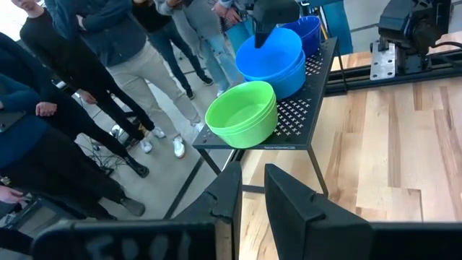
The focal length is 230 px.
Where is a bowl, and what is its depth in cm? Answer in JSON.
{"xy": [269, 53], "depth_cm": 45.7}
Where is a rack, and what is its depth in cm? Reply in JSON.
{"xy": [304, 108], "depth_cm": 38.6}
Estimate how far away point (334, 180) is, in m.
0.436
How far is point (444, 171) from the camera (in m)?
0.362
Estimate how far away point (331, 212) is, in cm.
6.3
